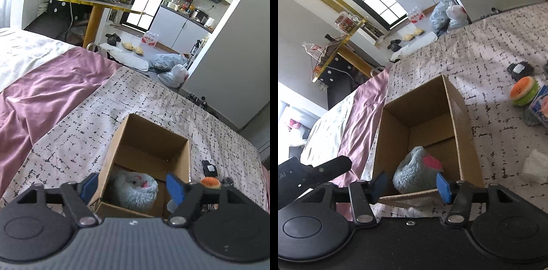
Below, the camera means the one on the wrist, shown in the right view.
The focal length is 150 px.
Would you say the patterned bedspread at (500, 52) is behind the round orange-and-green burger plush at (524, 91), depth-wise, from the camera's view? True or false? true
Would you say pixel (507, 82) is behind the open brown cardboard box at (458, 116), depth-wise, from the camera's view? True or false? true
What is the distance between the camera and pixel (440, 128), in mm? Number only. 310
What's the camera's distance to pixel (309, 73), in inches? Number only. 50.0
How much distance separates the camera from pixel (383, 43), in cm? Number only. 237.3
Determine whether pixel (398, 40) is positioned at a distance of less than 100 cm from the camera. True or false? false
